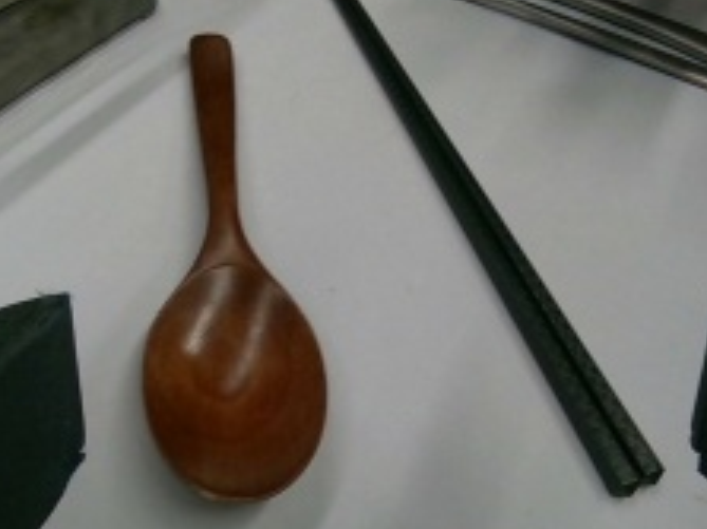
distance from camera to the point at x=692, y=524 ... 16.1 cm
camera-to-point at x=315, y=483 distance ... 15.4 cm
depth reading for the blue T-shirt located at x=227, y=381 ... blue T-shirt not visible
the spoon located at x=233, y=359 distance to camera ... 15.0 cm
